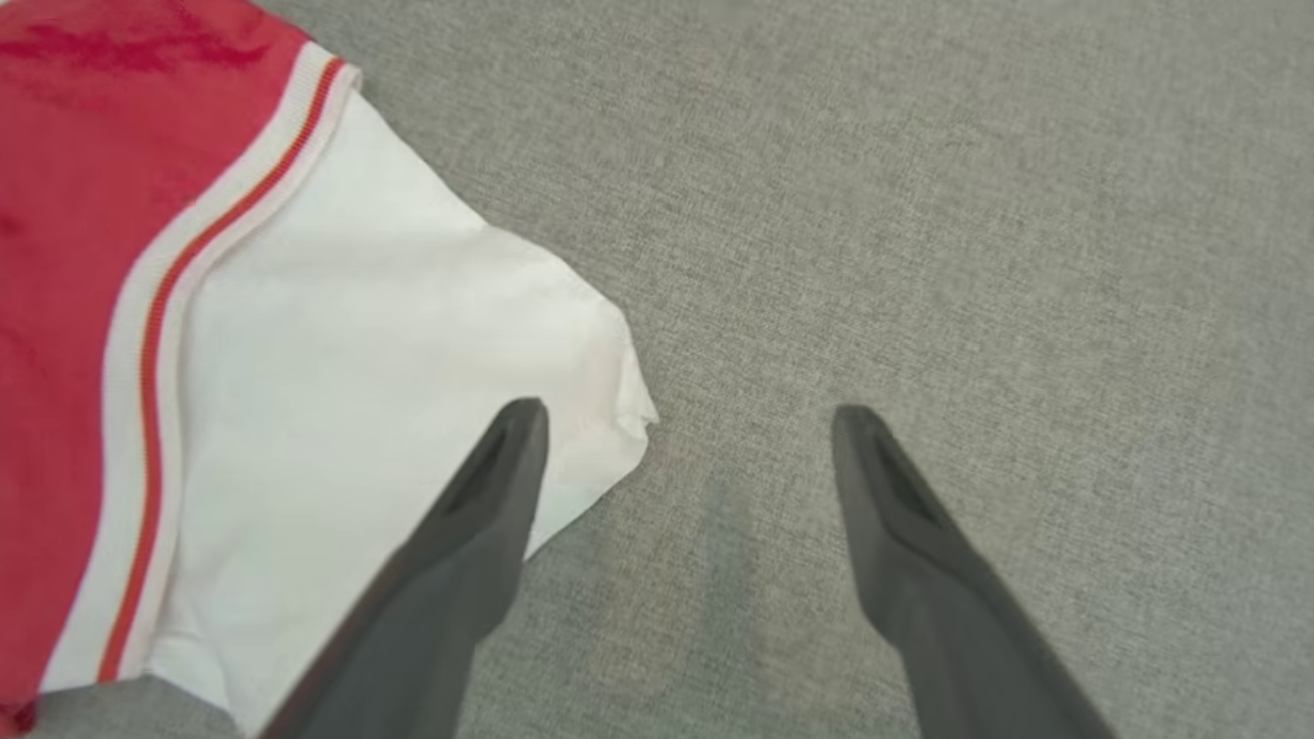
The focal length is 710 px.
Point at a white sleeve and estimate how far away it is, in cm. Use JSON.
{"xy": [386, 315], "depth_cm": 17.3}
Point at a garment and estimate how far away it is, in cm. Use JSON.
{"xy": [147, 340], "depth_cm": 16.8}
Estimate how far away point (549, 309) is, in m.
0.177
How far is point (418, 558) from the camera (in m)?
0.078
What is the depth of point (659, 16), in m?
0.203
